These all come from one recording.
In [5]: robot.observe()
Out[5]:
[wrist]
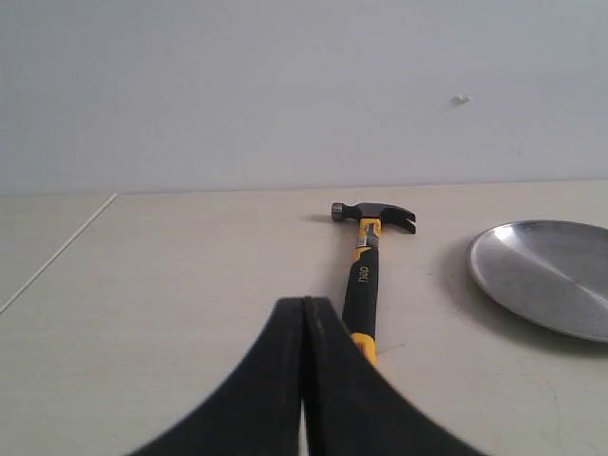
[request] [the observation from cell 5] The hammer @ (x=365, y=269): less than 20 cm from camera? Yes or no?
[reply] No
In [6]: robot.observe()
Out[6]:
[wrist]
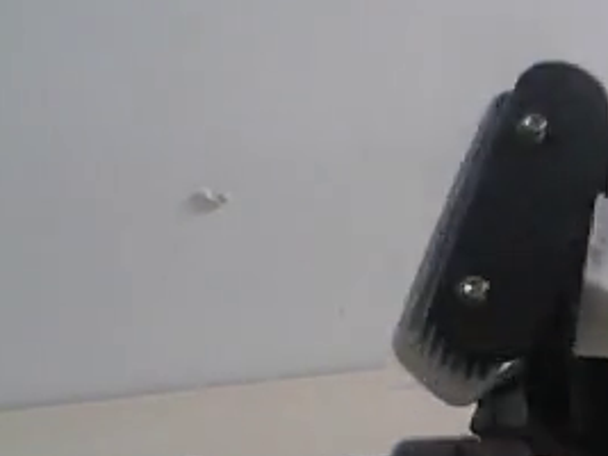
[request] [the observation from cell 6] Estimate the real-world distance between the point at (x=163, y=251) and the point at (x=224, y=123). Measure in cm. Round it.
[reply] 9 cm
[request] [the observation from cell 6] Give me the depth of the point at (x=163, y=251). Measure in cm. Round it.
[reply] 69 cm
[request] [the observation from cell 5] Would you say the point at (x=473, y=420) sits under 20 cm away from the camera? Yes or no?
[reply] No
